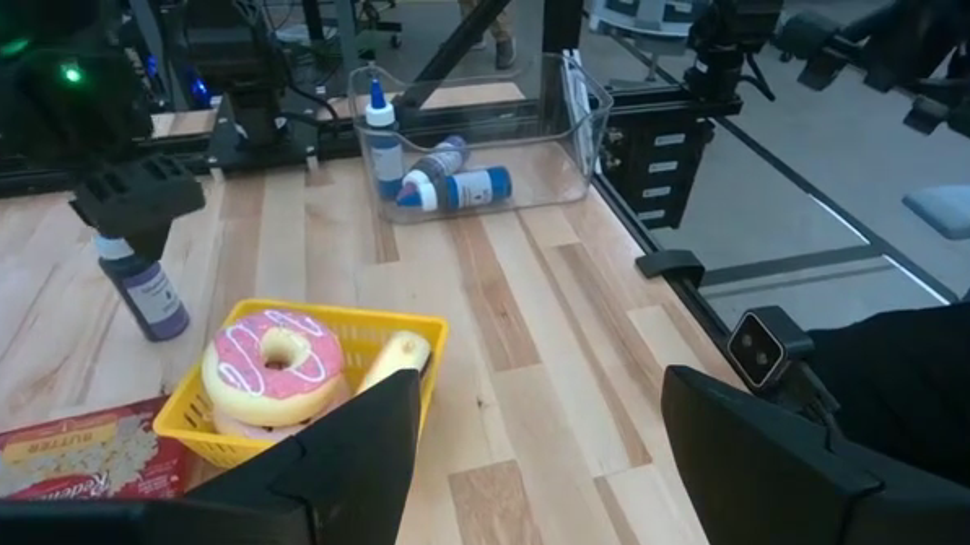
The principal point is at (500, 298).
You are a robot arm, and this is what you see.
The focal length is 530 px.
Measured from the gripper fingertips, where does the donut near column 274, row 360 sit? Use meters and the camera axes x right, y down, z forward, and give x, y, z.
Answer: [-0.155, 0.021, 0.228]
